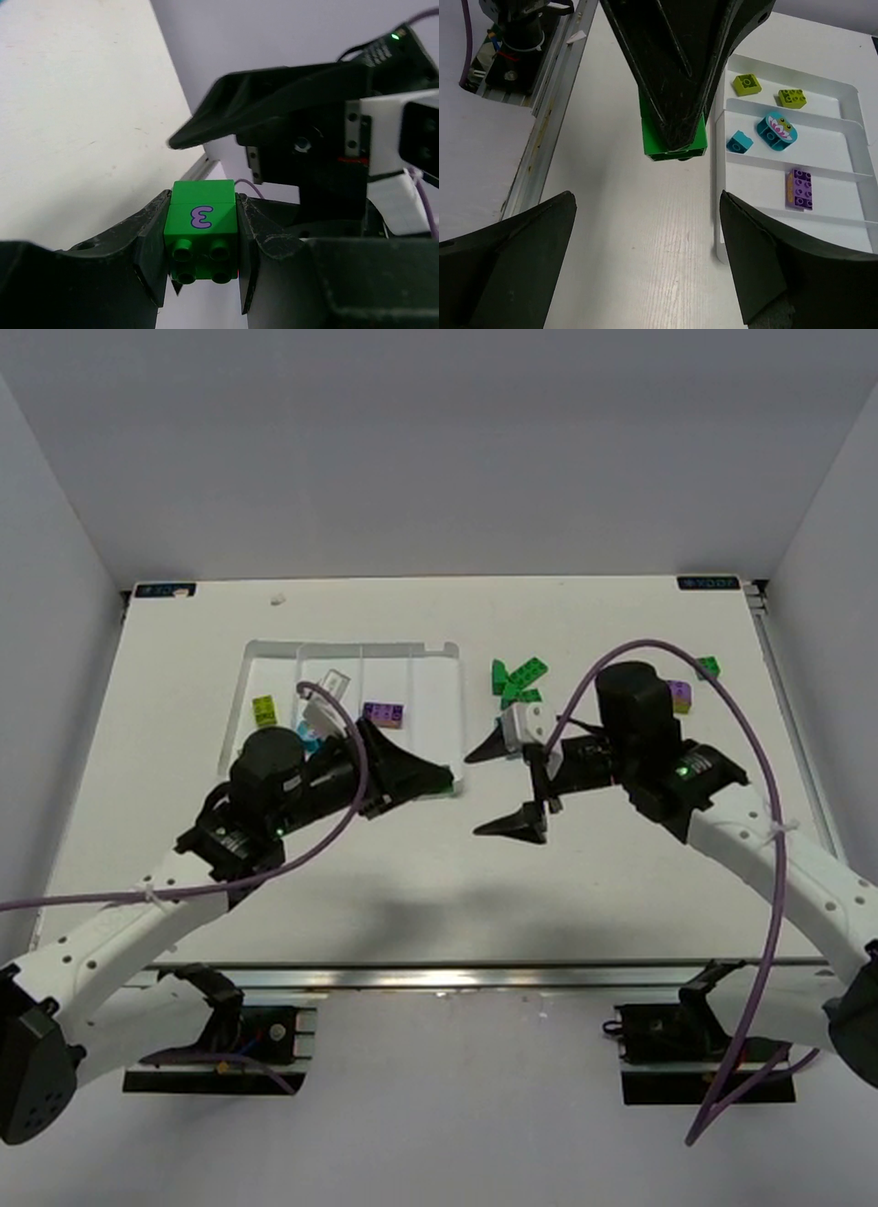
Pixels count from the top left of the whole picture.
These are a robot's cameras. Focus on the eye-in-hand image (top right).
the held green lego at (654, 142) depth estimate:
13.6 centimeters
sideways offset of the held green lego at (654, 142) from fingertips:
0.4 centimeters right
